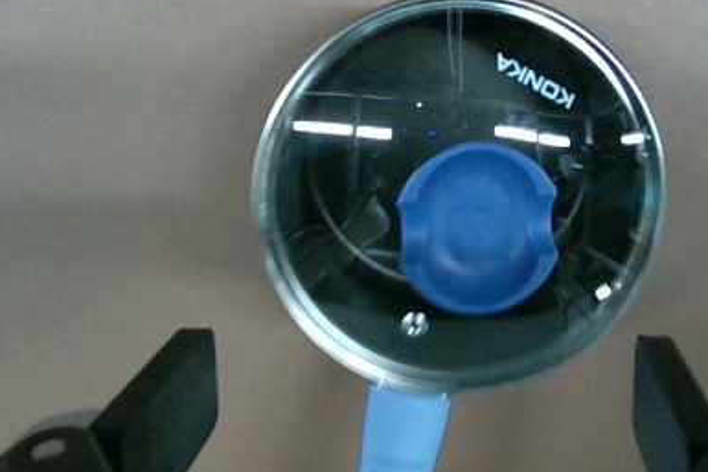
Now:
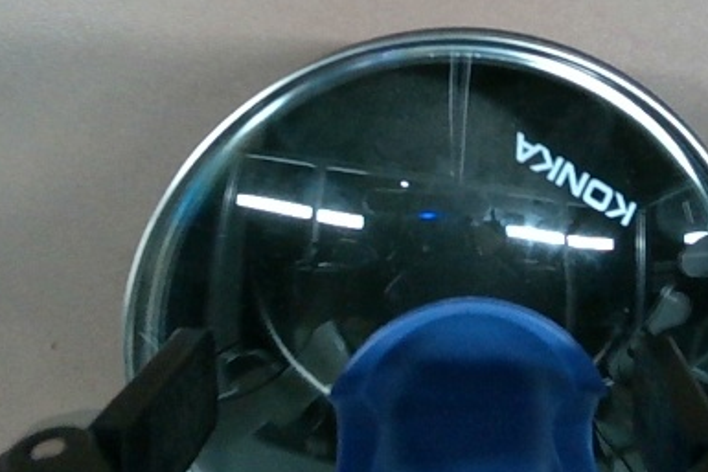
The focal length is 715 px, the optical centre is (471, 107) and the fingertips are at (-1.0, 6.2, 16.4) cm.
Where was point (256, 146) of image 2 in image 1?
[314, 85]
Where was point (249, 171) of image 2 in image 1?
[307, 105]
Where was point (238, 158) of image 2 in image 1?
[303, 95]
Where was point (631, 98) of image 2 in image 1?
[572, 31]
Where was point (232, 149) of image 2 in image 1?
[303, 88]
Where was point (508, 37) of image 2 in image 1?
out of view
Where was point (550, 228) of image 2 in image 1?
[524, 125]
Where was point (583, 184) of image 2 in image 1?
[540, 83]
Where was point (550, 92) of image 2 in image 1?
[517, 29]
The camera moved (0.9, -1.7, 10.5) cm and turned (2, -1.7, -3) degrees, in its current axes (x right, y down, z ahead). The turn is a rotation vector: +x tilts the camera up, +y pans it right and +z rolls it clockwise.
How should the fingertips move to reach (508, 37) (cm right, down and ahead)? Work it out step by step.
Same point in image 1: out of view, so can't triangulate
Estimated depth ≈ 18.9 cm
Right of the camera = (x - centre x) × depth / focal length = (508 - 471) × 18.9 / 715 = 1.0 cm
Down from the camera = (y - centre y) × depth / focal length = (37 - 107) × 18.9 / 715 = -1.9 cm
From the fingertips = (right, down, depth) - fingertips = (1.0, -1.9, 18.9) - (-1.0, 6.2, 16.4) = (2.0, -8.1, 2.5) cm
Is that point where the fingertips would close? no
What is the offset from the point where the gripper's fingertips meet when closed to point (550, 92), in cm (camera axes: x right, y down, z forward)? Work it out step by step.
Same point in image 1: (517, 29)
Lens distortion: small
With the camera's turn undone = (517, 29) rotated by (-2, 1.7, 3) degrees = (542, 57)
Shift in y = 57 - 92 = -35 px
Pixels from centre = 57 - 107 = -50 px
Depth = (focal length × move down - pixels from centre × move ahead) / shift = (715 × (-1.7) - (-50) × 10.5) / (-35) = (-1215.5 - (-525)) / (-35) = -690.5 / (-35) = 19.7 cm
Right of the camera = (x - centre x) × depth / focal length = (550 - 471) × 19.7 / 715 = 2.2 cm
Down from the camera = (y - centre y) × depth / focal length = (92 - 107) × 19.7 / 715 = -0.4 cm
From the fingertips = (right, down, depth) - fingertips = (2.2, -0.4, 19.7) - (-1.0, 6.2, 16.4) = (3.2, -6.6, 3.3) cm
Is that point where the fingertips would close? no
